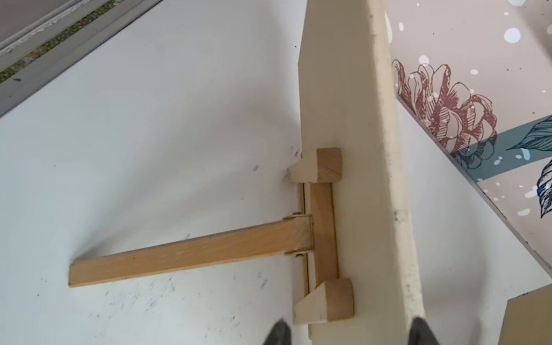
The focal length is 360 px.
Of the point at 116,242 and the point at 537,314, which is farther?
the point at 537,314

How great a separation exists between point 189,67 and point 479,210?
563 mm

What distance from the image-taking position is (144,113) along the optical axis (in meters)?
0.409

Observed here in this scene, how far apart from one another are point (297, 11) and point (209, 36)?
15.3cm

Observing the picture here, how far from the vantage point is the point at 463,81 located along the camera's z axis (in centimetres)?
54.7

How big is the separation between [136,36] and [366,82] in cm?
35.3

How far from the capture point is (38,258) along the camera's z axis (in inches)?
13.88

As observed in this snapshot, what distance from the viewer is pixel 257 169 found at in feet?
1.484

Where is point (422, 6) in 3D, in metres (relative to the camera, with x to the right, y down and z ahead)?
(0.221, -0.235, 0.494)

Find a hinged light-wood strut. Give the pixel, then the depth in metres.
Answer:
(192, 254), 0.277 metres

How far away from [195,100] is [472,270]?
52.6 centimetres

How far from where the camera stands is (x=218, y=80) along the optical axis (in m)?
0.454

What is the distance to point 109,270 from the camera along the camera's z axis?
0.324m

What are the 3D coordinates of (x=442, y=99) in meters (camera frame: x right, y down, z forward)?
(0.298, -0.122, 0.595)

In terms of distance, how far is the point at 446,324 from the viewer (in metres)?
0.548

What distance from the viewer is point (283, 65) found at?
502 millimetres

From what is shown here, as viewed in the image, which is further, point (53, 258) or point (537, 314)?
point (537, 314)

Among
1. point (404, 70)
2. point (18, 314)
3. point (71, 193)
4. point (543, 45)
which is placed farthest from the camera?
point (404, 70)
